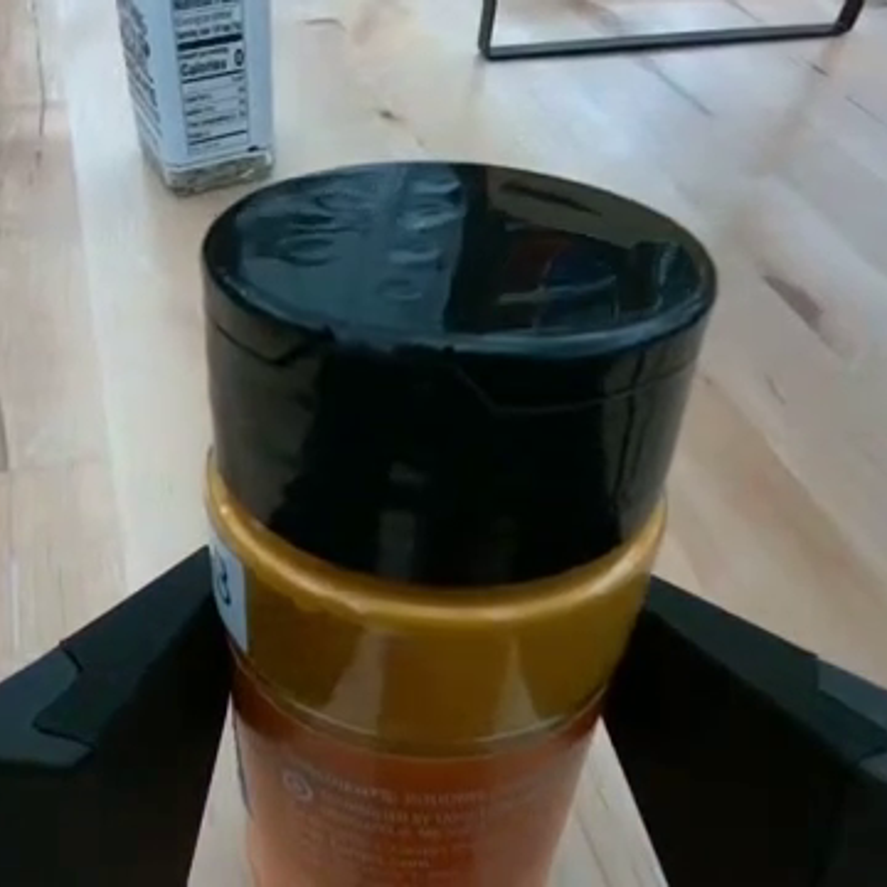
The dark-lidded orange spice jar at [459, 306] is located 2.2 inches from the end effector's fingertips.
